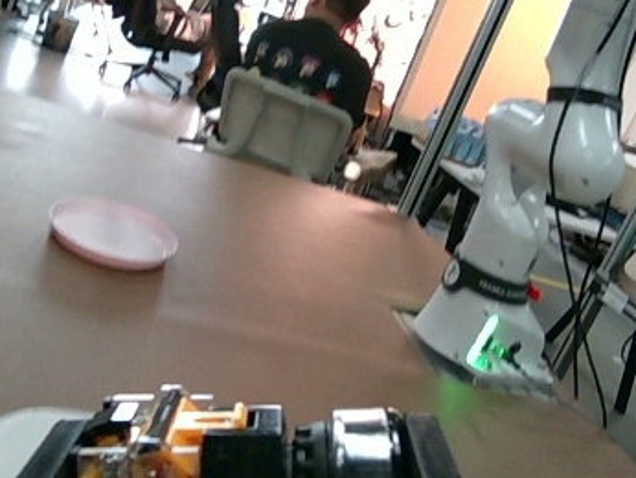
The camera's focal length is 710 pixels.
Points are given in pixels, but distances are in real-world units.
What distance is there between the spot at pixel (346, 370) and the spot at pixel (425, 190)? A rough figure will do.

88 cm

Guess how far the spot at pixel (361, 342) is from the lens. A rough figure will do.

103 cm

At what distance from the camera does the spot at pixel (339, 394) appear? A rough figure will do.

87 cm

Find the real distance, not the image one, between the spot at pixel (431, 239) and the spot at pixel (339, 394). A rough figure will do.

83 cm

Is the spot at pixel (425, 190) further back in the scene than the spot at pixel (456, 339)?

yes

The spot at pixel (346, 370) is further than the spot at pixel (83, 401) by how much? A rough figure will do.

26 cm

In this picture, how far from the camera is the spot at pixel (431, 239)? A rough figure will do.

165 cm

